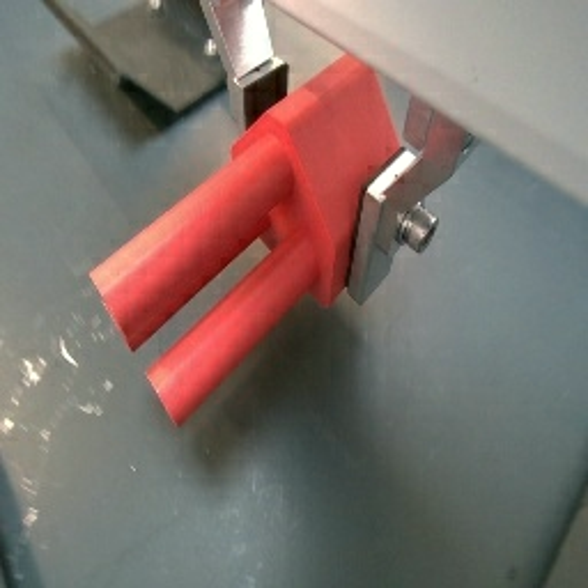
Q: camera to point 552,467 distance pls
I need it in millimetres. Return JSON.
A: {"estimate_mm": 136}
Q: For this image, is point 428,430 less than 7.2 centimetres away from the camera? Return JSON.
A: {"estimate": false}
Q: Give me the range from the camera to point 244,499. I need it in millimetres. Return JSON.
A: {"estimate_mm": 133}
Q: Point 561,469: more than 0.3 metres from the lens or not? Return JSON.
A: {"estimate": false}
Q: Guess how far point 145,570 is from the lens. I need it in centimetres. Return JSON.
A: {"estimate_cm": 12.4}
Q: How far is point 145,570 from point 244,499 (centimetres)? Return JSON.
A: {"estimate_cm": 3.8}
